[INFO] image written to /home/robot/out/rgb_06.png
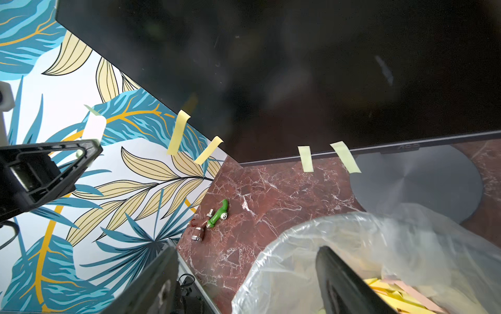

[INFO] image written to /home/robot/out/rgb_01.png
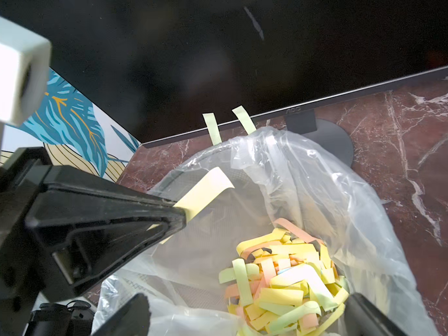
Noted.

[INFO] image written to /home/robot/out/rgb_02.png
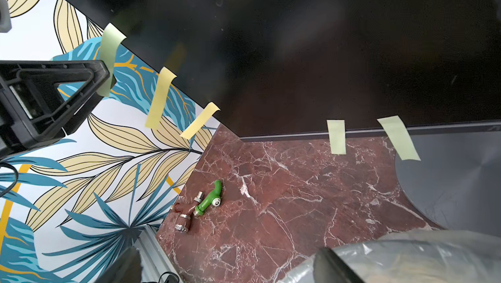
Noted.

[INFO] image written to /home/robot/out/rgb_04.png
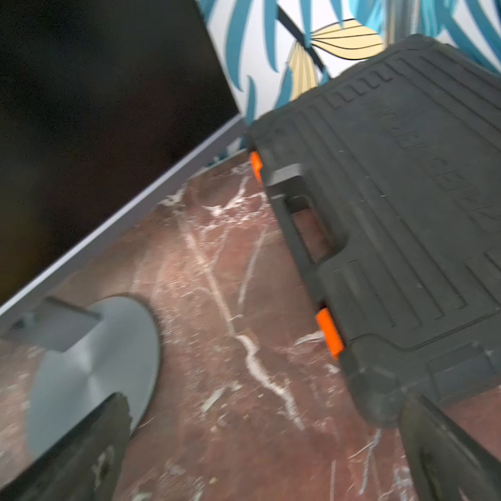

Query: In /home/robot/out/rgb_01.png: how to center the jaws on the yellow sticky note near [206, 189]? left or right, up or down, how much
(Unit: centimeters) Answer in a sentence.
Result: In the wrist camera view, aligning the jaws with the yellow sticky note near [206, 189] takes a move of 2.9 centimeters left and 1.3 centimeters up.
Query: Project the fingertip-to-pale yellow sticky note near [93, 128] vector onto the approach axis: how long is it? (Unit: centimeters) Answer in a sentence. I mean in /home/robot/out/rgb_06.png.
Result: The forward offset of the pale yellow sticky note near [93, 128] from the gripper's fingertips along the tool axis is 13.6 centimeters.
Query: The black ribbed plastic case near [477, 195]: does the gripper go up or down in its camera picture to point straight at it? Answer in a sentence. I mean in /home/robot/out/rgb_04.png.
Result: In my own camera frame, to point at the black ribbed plastic case near [477, 195] I have to go up.
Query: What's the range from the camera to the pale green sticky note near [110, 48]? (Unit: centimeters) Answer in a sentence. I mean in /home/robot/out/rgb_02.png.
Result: The pale green sticky note near [110, 48] appears at a camera distance of 24.4 centimeters.
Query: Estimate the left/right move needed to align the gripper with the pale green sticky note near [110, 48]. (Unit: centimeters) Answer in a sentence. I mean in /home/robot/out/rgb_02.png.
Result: To line the gripper up with the pale green sticky note near [110, 48], it needs to move 12.9 centimeters left.
